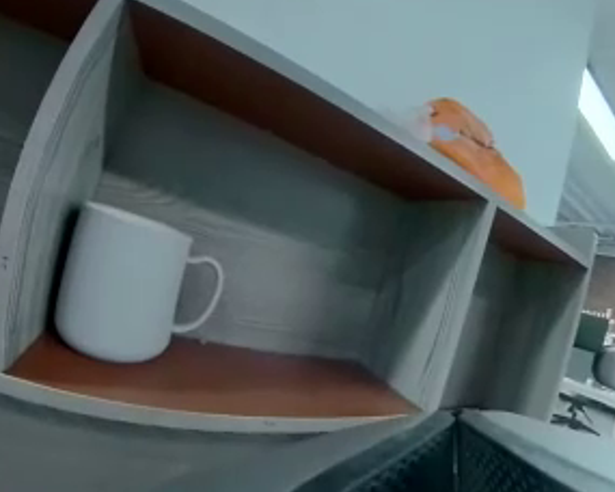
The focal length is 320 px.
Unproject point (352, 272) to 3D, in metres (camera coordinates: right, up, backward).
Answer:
(0.049, -0.030, -0.371)

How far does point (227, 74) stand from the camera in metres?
0.227

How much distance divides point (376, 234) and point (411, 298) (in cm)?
8.9

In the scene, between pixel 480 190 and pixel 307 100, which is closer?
pixel 307 100

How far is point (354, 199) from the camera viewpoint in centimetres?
36.1

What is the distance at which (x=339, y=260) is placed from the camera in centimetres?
36.4

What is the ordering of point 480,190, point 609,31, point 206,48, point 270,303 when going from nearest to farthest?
point 206,48
point 480,190
point 270,303
point 609,31

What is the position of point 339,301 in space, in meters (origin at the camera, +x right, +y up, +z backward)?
(0.034, -0.061, -0.369)

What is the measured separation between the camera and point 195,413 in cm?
20.9

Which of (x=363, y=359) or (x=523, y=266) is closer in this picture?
(x=363, y=359)

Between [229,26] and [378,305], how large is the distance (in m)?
0.300

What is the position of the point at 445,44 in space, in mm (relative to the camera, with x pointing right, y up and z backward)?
(169, 290, -388)

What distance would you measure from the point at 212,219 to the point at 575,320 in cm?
48.4

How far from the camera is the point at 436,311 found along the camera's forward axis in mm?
287

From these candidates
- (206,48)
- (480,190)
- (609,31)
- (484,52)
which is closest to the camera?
(206,48)

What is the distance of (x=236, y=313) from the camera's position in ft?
1.106

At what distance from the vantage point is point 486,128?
307 millimetres

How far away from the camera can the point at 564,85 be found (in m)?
0.490

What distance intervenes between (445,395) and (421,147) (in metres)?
0.382

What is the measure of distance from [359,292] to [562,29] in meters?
0.711

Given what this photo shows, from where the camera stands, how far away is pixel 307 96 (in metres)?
0.215

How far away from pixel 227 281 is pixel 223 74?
0.597 ft

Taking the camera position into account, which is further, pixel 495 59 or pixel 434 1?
pixel 495 59
